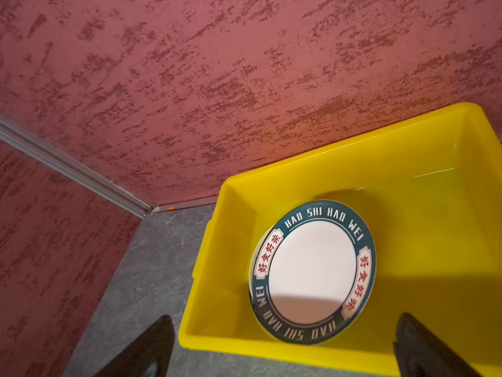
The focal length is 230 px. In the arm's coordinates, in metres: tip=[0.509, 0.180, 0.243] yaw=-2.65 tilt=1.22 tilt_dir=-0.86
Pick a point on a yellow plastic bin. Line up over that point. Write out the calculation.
Yellow plastic bin: pixel (474, 247)
Going straight down, the gripper lands at: (363, 367)
Gap right in the picture: about 0.125 m
Gap up in the picture: about 0.109 m
Picture right, in the arm's axes = (cos(yaw), sin(yaw)) = (cos(-2.65), sin(-2.65)) = (-0.882, -0.472)
Picture up, in the arm's axes = (-sin(yaw), cos(yaw)) = (0.472, -0.882)
Move = gap right * picture right + gap up * picture up = 0.125 * (-0.882, -0.472) + 0.109 * (0.472, -0.882) = (-0.059, -0.155) m
Target = tip + move = (0.509, 0.180) + (-0.059, -0.155) = (0.450, 0.025) m
Length of the move = sqrt((-0.059)^2 + (-0.155)^2) = 0.166 m
Already lined up (within 0.02 m)? 0.166 >= 0.02, so no
